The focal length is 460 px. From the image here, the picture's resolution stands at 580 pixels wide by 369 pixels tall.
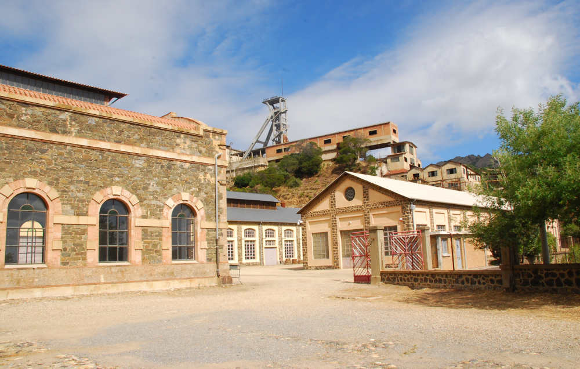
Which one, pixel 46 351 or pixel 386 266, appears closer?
pixel 46 351

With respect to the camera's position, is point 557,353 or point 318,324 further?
point 318,324

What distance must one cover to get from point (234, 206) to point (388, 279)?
2960 centimetres

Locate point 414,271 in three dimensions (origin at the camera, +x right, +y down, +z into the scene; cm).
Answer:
(390, 272, 1436)

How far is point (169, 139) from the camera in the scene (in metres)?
15.9

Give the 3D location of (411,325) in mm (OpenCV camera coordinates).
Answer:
(2124, 2469, 8000)

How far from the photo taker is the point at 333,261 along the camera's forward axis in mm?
27516

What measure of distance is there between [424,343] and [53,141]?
11.6 metres

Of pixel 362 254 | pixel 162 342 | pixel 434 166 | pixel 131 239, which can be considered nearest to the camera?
pixel 162 342

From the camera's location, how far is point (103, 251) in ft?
46.3

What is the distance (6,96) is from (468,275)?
45.0 feet

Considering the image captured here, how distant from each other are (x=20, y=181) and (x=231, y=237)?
2720 cm

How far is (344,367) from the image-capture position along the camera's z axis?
5.27 m

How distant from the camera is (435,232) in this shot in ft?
66.3

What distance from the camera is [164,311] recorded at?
10.6 meters

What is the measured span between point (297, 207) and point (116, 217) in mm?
41493

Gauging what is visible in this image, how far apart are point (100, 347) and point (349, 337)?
3697 millimetres

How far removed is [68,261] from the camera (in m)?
13.2

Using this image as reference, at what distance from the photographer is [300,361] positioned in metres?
5.62

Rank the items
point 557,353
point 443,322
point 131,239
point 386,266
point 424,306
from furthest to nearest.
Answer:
point 386,266, point 131,239, point 424,306, point 443,322, point 557,353

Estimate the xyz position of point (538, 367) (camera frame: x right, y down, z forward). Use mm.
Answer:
(2777, 2044, 5113)

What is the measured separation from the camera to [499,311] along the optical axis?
9500 millimetres
